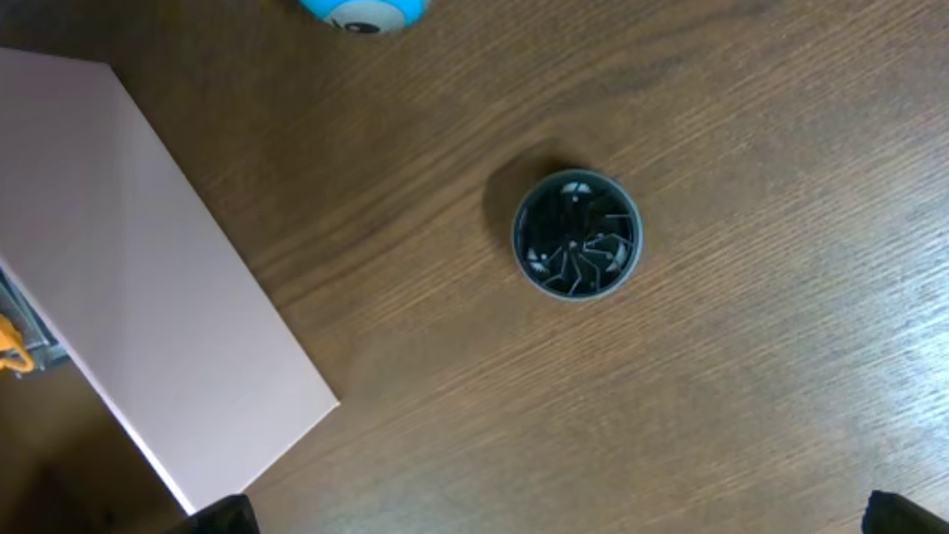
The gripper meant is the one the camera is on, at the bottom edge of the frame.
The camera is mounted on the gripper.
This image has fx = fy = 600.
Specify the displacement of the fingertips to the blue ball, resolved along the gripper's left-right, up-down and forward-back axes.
In the end effector's own frame, reaching the blue ball takes a move of 2.4 inches to the left, 3.1 inches up and 6.3 inches forward.
